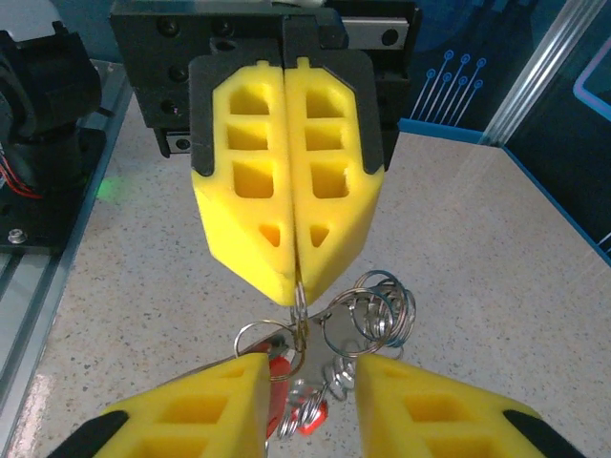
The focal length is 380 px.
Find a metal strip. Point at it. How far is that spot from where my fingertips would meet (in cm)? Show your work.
Where the fingertips would meet: at (312, 371), depth ≈ 9.3 cm
Metal strip: at (576, 16), depth ≈ 65.6 cm
Ahead = object depth - fingertip depth = 65.6 - 9.3 = 56.3 cm
Right of the fingertips ≈ 47.5 cm
Down from the fingertips ≈ -41.8 cm
Straight-line distance = √(ahead² + right² + down²) = √(56.3² + 47.5² + (-41.8)²) = 84.7 cm
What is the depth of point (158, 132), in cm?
14.7
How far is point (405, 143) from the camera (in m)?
0.673
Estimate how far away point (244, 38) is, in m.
0.114
